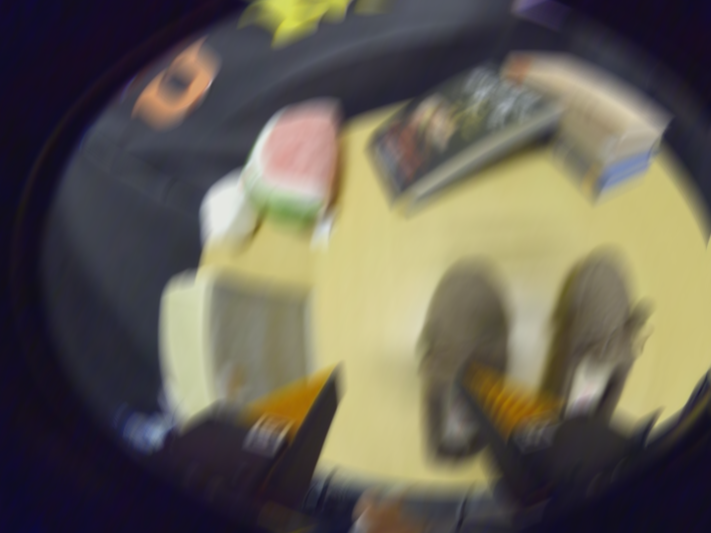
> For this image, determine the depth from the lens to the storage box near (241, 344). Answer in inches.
8.8 inches.
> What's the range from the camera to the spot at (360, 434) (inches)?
10.1 inches.
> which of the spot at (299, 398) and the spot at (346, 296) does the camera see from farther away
The spot at (346, 296).
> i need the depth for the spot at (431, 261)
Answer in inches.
11.0 inches.
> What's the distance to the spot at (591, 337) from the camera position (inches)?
4.5 inches.
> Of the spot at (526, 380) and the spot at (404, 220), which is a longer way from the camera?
The spot at (404, 220).
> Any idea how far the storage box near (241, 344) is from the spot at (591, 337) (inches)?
13.3 inches.
